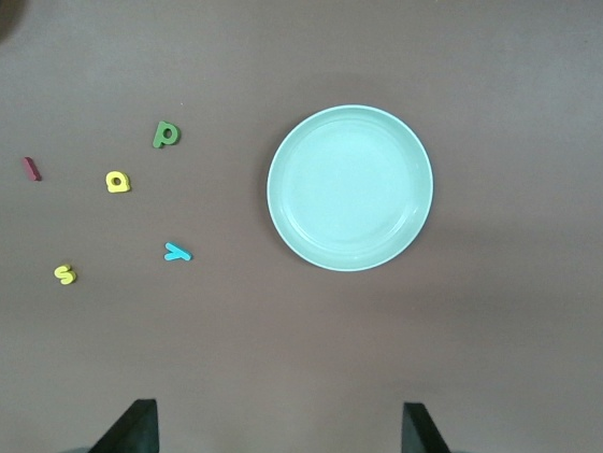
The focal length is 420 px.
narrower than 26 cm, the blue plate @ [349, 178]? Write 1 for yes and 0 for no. 1
